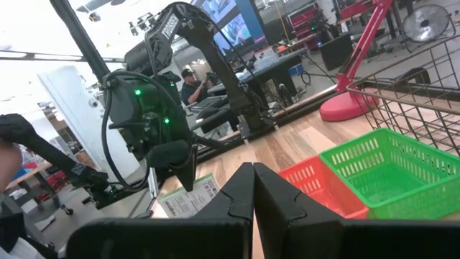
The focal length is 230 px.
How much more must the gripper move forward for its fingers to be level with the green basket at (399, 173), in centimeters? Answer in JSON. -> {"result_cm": 19.9}
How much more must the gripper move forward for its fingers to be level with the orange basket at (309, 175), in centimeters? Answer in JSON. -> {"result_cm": 23.5}
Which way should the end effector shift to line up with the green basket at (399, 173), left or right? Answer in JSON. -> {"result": "right"}
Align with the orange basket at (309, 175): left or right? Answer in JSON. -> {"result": "right"}
